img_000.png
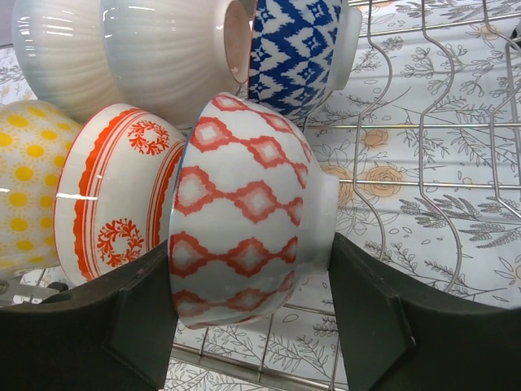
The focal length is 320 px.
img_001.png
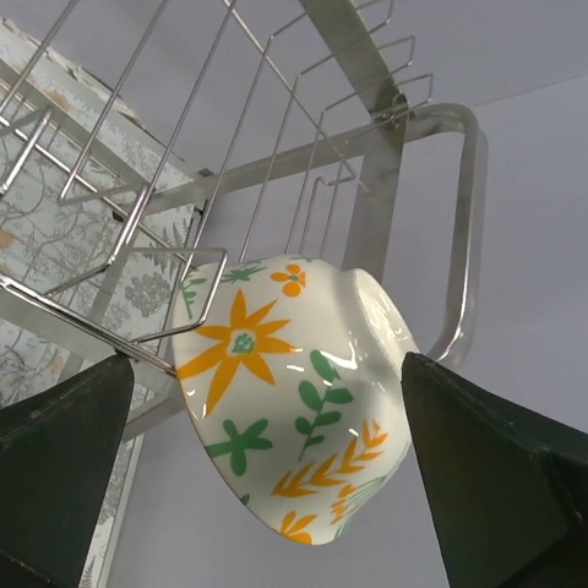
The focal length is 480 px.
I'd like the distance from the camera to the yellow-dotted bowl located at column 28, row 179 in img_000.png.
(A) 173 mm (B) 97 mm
A

